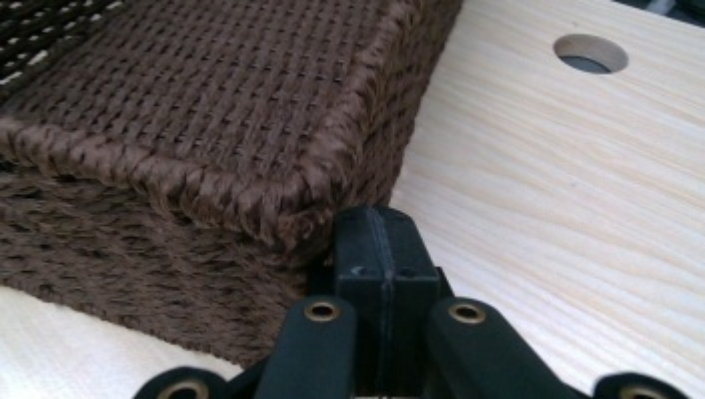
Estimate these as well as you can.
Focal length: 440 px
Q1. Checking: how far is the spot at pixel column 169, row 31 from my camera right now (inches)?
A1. 12.6 in

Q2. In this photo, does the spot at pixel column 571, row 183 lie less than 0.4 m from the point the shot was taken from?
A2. yes

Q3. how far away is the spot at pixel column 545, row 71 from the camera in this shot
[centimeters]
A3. 30.9 cm

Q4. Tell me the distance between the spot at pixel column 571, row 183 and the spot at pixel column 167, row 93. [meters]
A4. 0.248 m

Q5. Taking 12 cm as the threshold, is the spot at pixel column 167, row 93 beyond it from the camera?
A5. yes

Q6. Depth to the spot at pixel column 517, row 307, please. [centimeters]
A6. 19.7 cm

